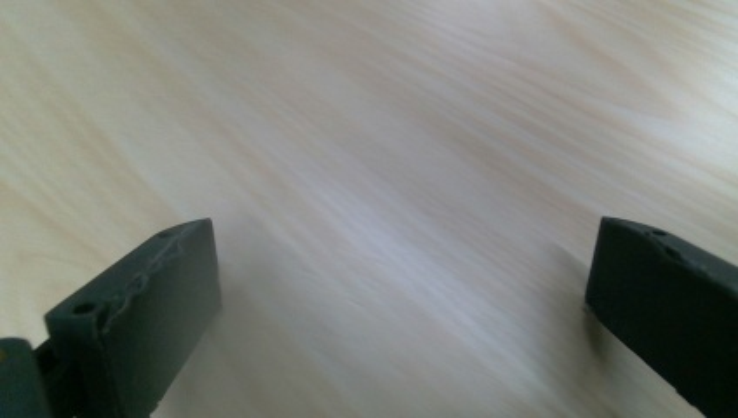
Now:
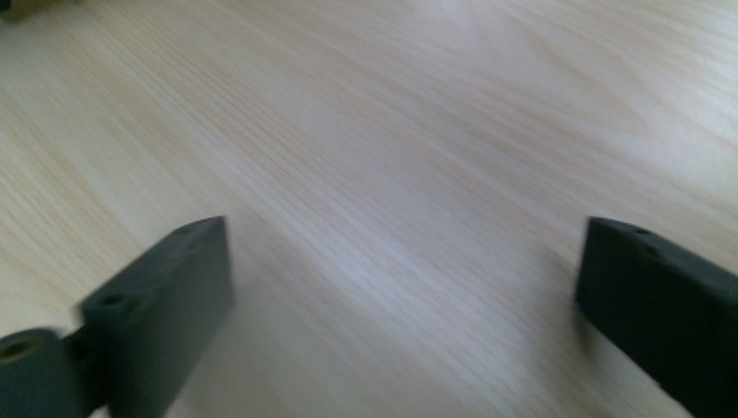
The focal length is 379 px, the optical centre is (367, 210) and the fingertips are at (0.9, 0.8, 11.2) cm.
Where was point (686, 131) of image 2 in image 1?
[713, 114]
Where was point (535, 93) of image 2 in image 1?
[561, 75]
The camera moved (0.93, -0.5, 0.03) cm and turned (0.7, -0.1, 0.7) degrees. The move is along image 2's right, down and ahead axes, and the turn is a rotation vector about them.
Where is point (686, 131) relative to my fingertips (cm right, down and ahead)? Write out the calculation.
In image 1: (713, 114)
Lens distortion: small
Corrected for the turn = (713, 114) rotated by (-0.7, 0.1, -0.7) degrees = (712, 115)
Parallax in x = 712 - 686 = 26 px
Pixels from centre = 712 - 367 = 345 px
Depth = (focal length × move right - pixels from centre × move ahead) / parallax = (379 × 0.93 - 345 × 0.03) / 26 = (352.47 - 10.35) / 26 = 342.12 / 26 = 13.2 cm
Right of the camera = (x - centre x) × depth / focal length = (686 - 367) × 13.2 / 379 = 11.1 cm
Down from the camera = (y - centre y) × depth / focal length = (131 - 210) × 13.2 / 379 = -2.8 cm
From the fingertips = (right, down, depth) - fingertips = (11.1, -2.8, 13.2) - (0.9, 0.8, 11.2) = (10.2, -3.6, 2.0) cm
Would closing now pinch that exact spot? no
